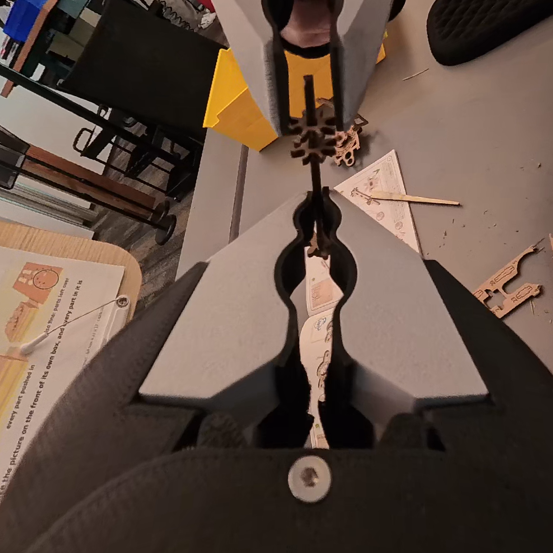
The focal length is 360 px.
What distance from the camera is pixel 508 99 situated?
29.2cm

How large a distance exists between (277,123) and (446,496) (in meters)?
0.095

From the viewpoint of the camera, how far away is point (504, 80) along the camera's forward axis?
11.78 inches

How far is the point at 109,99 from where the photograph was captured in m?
0.925

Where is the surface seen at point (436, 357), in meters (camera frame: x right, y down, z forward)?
(0.031, 0.015, 0.070)

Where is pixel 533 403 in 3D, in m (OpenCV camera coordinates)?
(0.045, 0.022, 0.062)

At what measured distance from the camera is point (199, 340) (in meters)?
0.080

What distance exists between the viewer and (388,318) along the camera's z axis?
79 millimetres

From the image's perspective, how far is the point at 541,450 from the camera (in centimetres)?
5.6

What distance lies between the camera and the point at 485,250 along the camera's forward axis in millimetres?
276

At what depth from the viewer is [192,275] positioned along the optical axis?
96 millimetres

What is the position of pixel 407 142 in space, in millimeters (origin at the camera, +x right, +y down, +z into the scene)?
(145, -148, 370)

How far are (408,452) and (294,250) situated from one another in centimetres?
5.9

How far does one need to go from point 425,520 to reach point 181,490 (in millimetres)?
32

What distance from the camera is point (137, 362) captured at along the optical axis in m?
0.078
